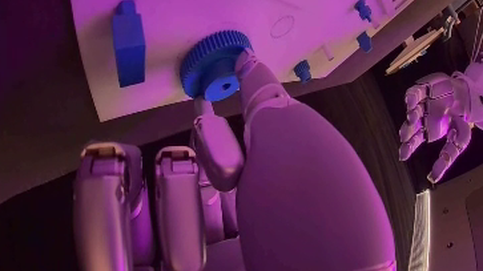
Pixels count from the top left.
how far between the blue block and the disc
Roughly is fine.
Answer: 67 millimeters
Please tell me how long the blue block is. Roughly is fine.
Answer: 31 millimeters
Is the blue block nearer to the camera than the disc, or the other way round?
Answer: the blue block
